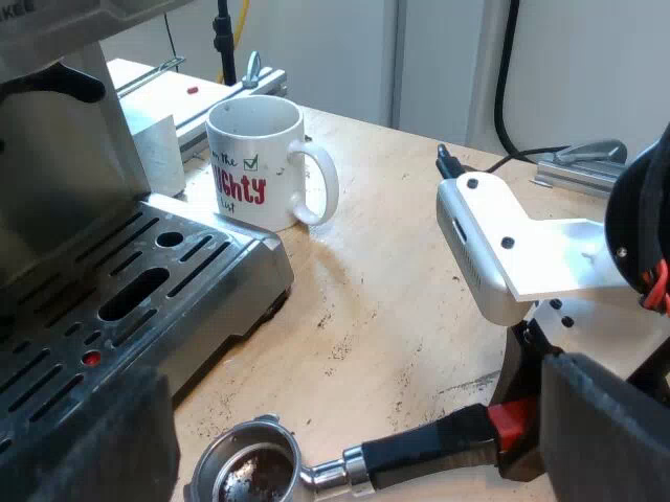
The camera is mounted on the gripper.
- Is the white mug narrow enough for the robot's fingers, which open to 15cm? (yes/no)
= yes
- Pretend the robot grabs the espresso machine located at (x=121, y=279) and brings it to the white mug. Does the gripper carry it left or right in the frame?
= right
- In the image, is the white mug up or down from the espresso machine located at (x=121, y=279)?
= up
